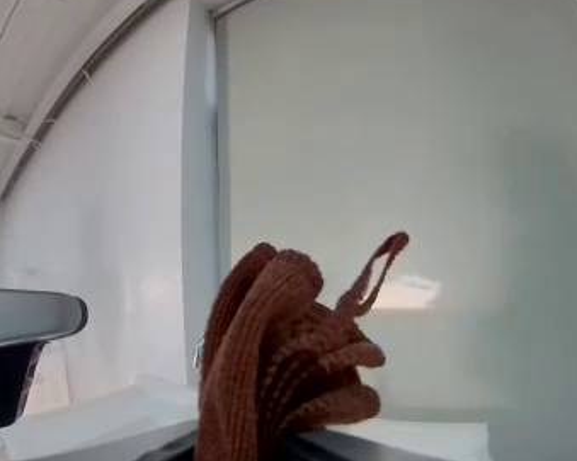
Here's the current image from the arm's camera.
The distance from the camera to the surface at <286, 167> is 0.859 metres.
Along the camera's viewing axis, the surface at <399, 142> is 0.733 metres out.
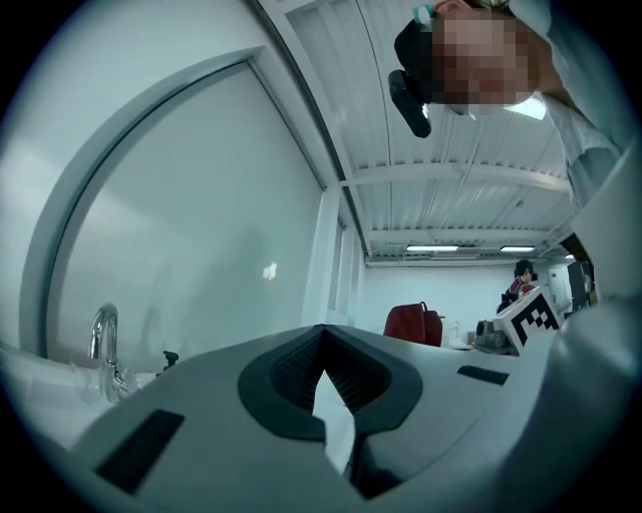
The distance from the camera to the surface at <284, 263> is 1.119 metres.
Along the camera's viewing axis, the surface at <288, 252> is 1.178 metres out.
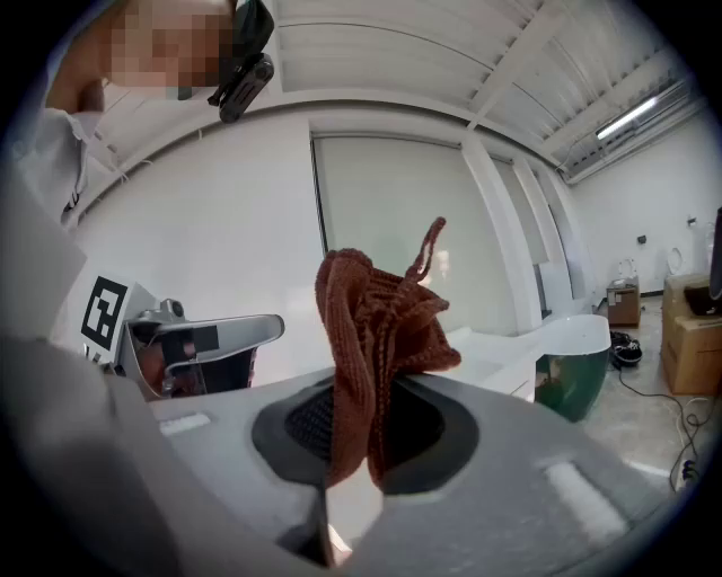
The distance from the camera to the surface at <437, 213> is 1.259 metres.
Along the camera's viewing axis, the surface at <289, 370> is 0.783 metres out.
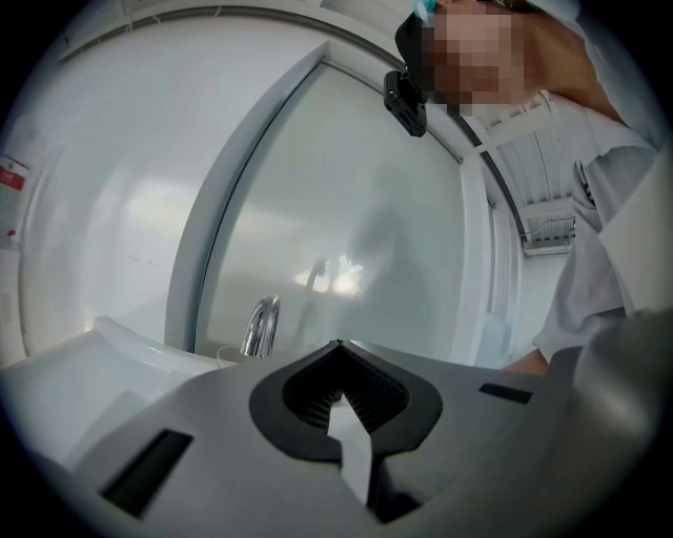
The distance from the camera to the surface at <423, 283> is 0.837 metres.
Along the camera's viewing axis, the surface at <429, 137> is 1.052 metres out.
